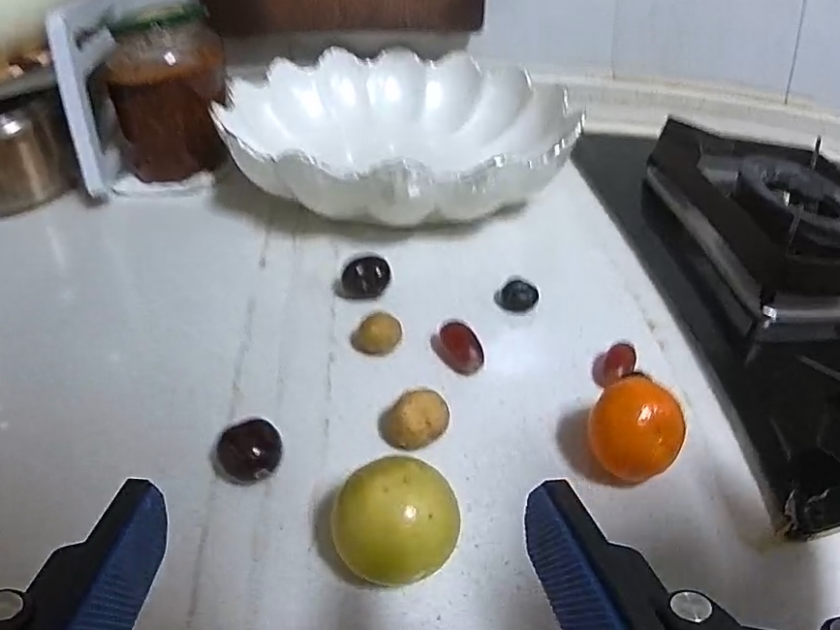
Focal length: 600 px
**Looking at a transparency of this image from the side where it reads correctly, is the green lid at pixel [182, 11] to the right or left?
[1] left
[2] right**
1

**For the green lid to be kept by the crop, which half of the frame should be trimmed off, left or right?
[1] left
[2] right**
2

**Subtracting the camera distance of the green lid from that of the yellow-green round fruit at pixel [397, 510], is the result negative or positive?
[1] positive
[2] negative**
2

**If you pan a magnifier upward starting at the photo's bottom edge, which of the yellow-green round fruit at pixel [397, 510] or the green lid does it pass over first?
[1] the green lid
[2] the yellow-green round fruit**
2

